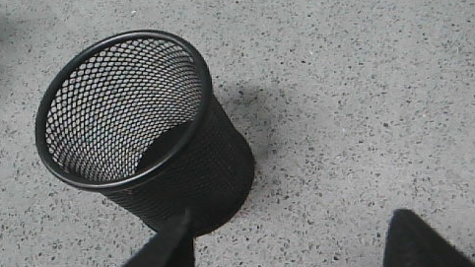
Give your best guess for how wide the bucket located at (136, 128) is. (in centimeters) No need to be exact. 8 centimeters
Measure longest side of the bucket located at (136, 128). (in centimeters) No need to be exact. 12 centimeters
